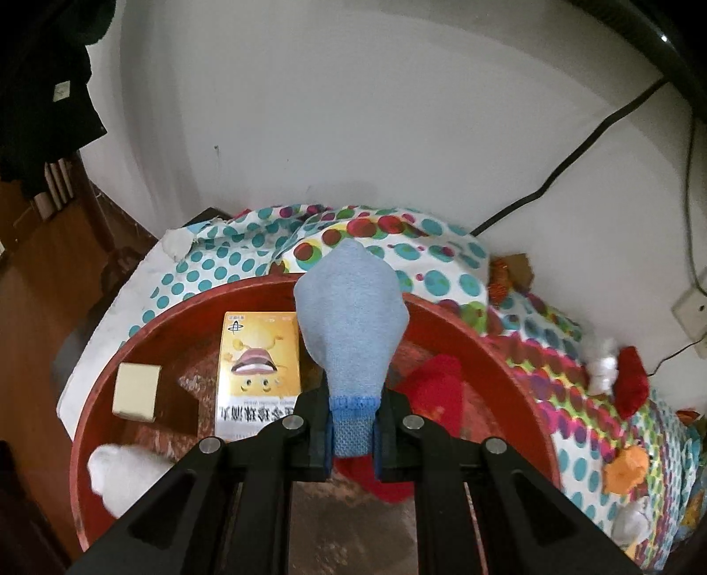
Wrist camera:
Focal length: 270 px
Q1. how far is it the point at 520,136 to the point at 396,293
Use millimetres.
A1. Just about 225 mm.

Q2. how far is it the point at 498,238 to the point at 363,398
Use millimetres.
A2. Just about 273 mm.

Q3. how far is it the point at 297,199 to the point at 468,262
Use millimetres.
A3. Just about 277 mm.

Q4. depth from camera for the point at 498,238
Use millimetres.
A4. That's 279 mm.

Q5. Is the point at 363,398 nearer to the camera than the point at 396,293, or the other way round?
A5. The point at 363,398, I think.

